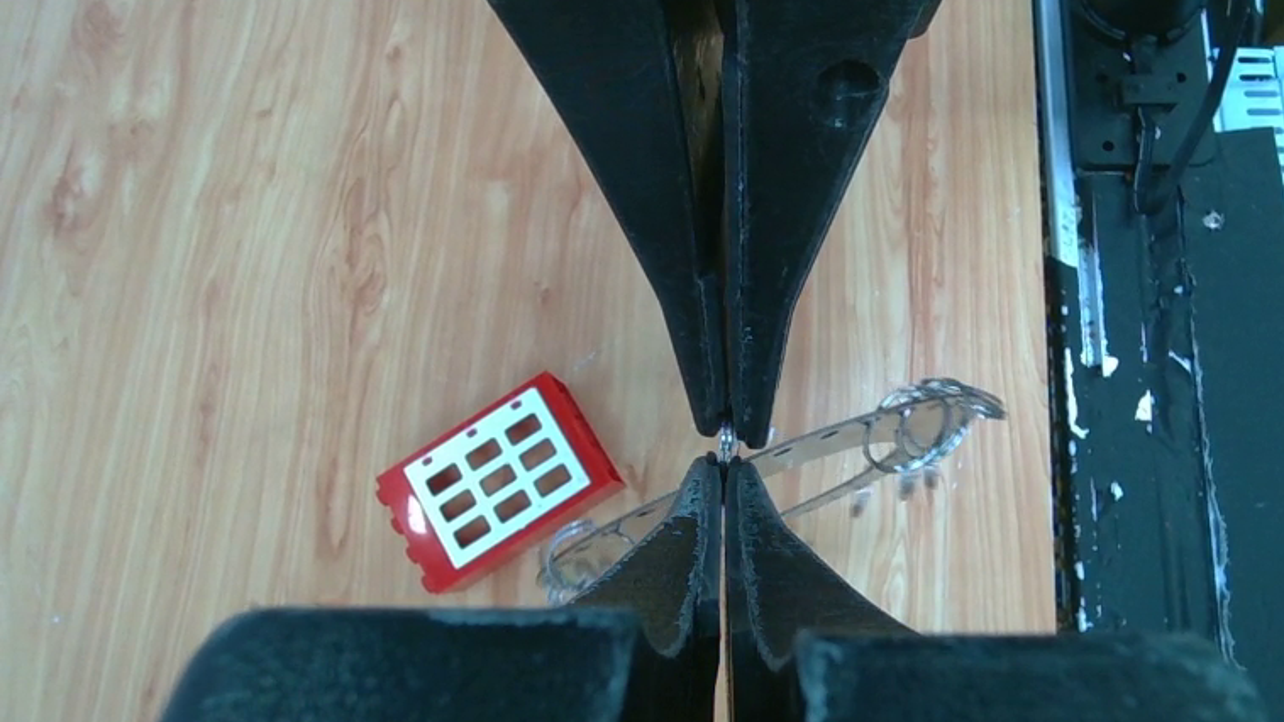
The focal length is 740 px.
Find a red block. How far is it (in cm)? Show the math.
Pixel: (515, 470)
Opposite edges: (407, 540), (589, 425)
Size in pixels = sqrt((589 - 407)^2 + (540 - 425)^2) = 215 px
Physical size ≈ 9.9 cm
Distance from the camera = focal length * physical size / size in pixels = 740 * 9.9 / 215 = 34.1 cm
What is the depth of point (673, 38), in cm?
8.3
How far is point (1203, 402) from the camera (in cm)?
35.5
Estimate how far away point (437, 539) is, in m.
0.336
